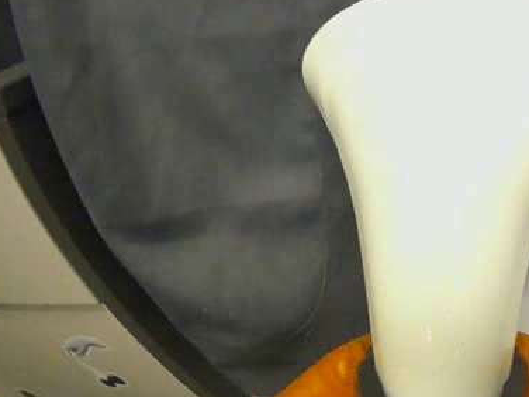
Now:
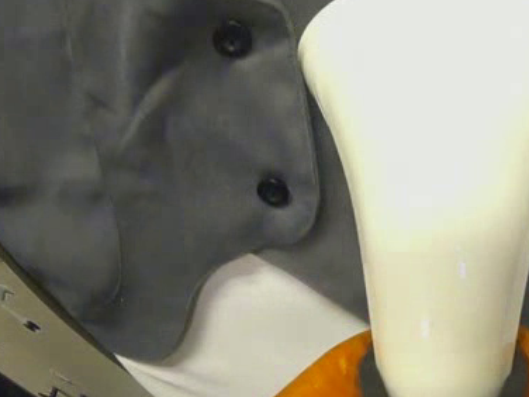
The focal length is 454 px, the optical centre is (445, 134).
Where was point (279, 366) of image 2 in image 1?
hidden
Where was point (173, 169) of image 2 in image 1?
hidden
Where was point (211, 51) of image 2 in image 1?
hidden
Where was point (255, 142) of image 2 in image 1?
out of view
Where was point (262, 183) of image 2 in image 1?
out of view
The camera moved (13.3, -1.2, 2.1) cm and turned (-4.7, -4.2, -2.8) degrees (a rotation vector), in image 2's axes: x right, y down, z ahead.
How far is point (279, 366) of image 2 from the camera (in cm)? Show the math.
In image 1: hidden, so can't triangulate
Depth ≈ 24.3 cm
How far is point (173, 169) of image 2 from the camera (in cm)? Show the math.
In image 1: hidden, so can't triangulate
Depth ≈ 18.2 cm
